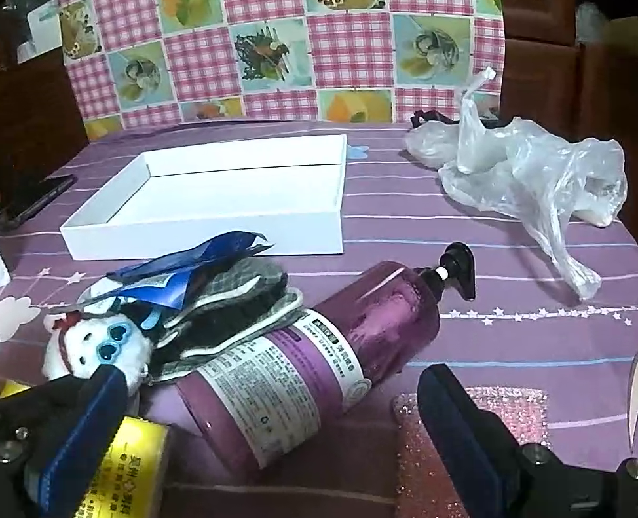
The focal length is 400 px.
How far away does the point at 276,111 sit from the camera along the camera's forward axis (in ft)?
2.095

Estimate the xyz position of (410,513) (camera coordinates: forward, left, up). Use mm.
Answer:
(142, -41, -106)

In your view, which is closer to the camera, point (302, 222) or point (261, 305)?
point (261, 305)

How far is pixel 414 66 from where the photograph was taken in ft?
1.820

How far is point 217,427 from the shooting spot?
0.145 meters

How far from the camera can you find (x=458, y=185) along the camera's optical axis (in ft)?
1.234

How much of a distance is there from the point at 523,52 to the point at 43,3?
0.944 metres

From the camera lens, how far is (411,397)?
0.674 ft

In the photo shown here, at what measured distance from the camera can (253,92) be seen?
0.619 m

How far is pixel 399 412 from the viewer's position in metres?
0.194

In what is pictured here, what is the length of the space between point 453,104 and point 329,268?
42.8 centimetres

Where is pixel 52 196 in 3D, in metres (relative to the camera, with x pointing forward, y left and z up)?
(0.494, 0.389, 0.095)

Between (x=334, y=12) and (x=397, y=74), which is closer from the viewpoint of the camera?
(x=334, y=12)

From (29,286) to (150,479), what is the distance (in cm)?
28.1

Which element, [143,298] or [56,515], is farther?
[143,298]

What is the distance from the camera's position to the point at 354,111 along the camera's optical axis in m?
0.619

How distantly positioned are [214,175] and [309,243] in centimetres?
22.2
